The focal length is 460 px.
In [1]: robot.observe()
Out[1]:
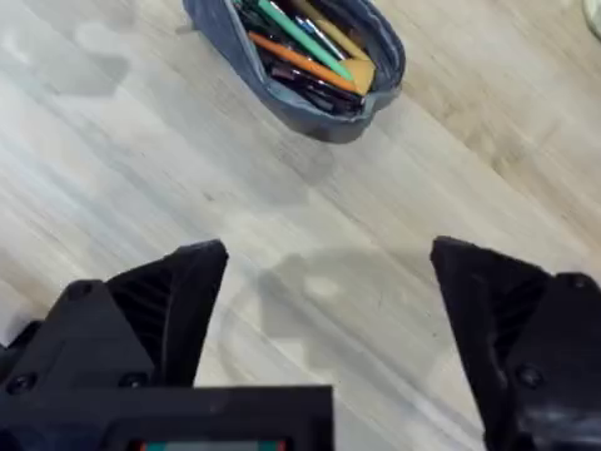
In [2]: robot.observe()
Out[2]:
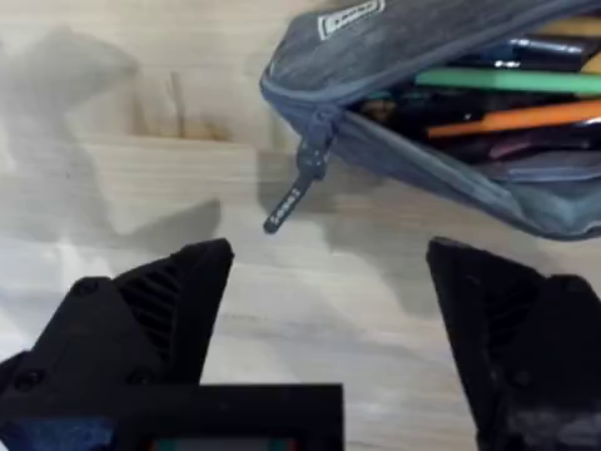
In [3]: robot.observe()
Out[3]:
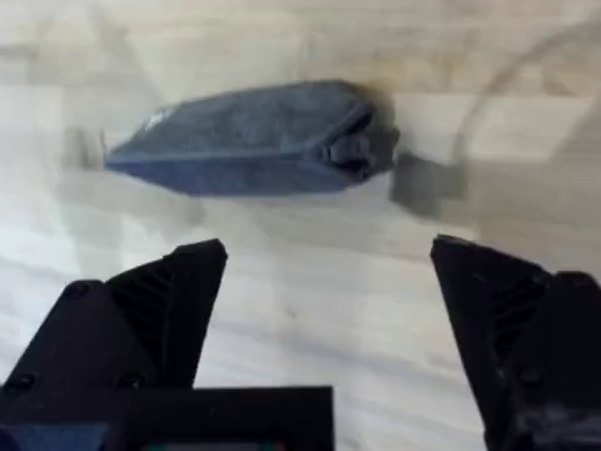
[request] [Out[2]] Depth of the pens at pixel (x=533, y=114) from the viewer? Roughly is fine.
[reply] It's roughly 24 cm from the lens.
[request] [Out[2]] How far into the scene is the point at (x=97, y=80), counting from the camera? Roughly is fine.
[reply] Looks like 33 cm.
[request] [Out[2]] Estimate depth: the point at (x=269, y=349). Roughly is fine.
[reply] Looks like 37 cm.
